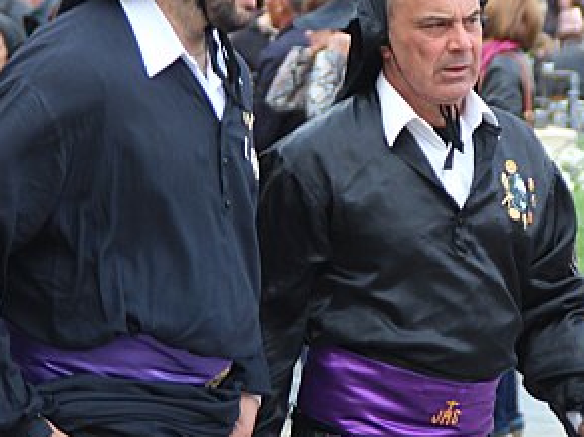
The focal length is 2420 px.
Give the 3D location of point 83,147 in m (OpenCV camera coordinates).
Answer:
(-0.36, -0.12, 4.15)

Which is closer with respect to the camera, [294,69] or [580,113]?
[294,69]

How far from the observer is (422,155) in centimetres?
480

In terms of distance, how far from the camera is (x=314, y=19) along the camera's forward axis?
5.37 metres

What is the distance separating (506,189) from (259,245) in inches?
20.1

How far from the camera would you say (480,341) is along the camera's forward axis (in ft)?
15.6

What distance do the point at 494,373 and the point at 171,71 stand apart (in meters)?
0.99

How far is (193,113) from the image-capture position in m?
4.28

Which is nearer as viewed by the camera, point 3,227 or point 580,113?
point 3,227

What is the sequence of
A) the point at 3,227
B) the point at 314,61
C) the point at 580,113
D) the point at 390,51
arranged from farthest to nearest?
the point at 580,113 → the point at 314,61 → the point at 390,51 → the point at 3,227

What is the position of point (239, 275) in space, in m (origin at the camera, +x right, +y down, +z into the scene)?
(-0.09, 0.10, 4.31)

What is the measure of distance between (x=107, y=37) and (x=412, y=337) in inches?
35.5

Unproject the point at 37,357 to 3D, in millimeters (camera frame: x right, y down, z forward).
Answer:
(-435, 238, 4169)

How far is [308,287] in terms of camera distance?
478 centimetres

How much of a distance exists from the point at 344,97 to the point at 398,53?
0.64ft

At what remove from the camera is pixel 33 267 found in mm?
4159

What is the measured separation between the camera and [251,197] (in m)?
4.42

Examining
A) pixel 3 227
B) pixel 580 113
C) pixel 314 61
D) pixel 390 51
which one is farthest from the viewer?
pixel 580 113

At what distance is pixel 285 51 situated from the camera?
32.7 feet

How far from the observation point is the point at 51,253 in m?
4.16

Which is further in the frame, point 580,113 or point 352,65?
point 580,113

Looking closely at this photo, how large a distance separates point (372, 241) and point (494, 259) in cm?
26

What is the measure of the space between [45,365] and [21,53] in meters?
0.55
